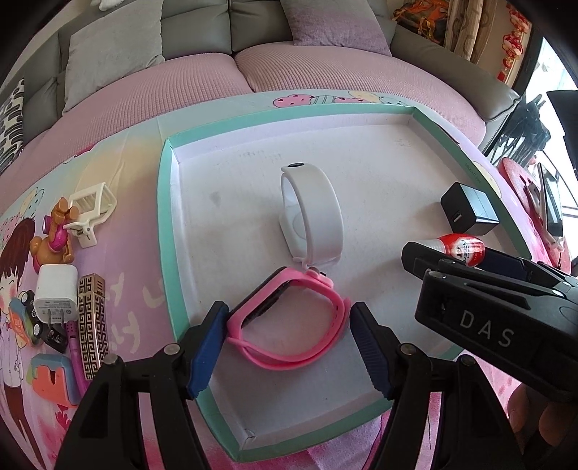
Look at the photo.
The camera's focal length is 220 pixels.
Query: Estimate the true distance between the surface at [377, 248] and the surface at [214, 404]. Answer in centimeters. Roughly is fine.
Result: Roughly 14 cm.
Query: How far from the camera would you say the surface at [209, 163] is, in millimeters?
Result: Roughly 177 mm.
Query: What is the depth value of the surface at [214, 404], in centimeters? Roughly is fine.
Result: Roughly 9 cm.
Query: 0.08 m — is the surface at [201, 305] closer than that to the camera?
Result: Nope.
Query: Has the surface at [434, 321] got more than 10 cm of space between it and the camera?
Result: Nope.
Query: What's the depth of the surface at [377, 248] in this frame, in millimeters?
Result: Roughly 146 mm.
